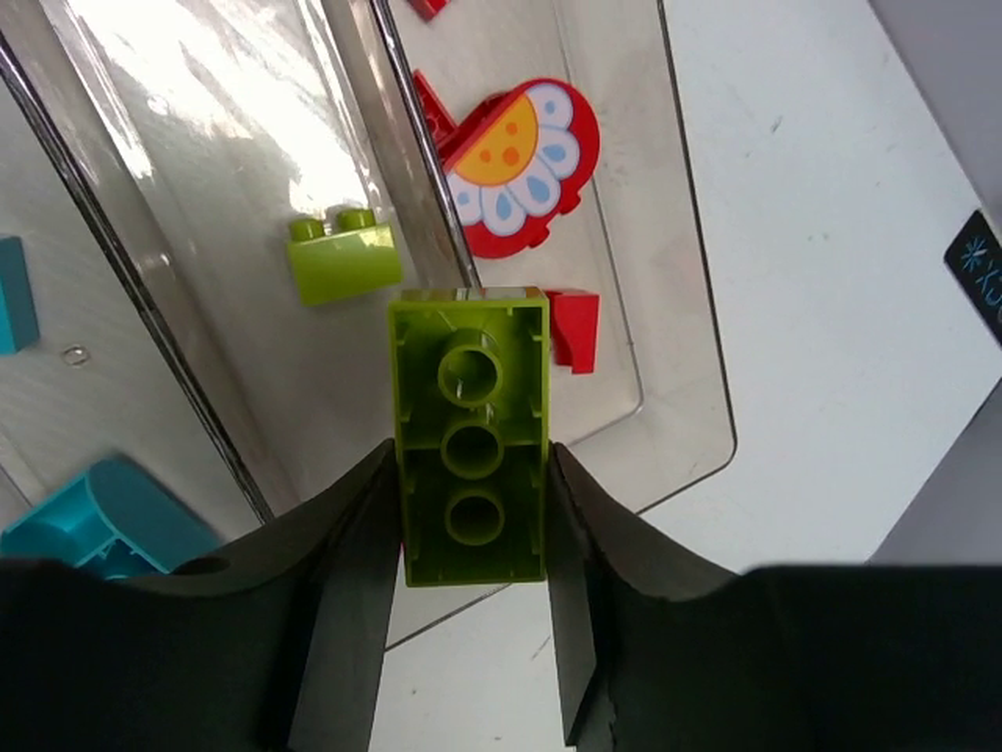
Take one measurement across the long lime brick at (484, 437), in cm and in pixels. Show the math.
True size ≈ 3.2 cm
Endpoints: (396, 437), (547, 437)
Apparent size = 547 - 396 = 151 px
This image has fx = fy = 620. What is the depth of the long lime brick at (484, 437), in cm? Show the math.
Depth = focal length · true size / apparent size = 620 · 3.2 / 151 = 13.1 cm
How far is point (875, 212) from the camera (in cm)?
30.4
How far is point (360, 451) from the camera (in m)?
0.241
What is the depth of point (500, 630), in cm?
29.6
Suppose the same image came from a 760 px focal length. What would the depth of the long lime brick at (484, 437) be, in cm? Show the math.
Depth = focal length · true size / apparent size = 760 · 3.2 / 151 = 16.1 cm
